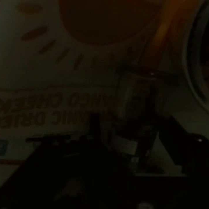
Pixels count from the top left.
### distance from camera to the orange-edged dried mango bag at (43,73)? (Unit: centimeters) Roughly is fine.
around 12 cm

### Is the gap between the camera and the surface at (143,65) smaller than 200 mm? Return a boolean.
true

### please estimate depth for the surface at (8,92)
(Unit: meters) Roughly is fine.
around 0.12 m

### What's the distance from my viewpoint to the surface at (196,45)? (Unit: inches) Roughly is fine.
around 4 in

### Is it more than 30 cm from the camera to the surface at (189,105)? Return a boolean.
false

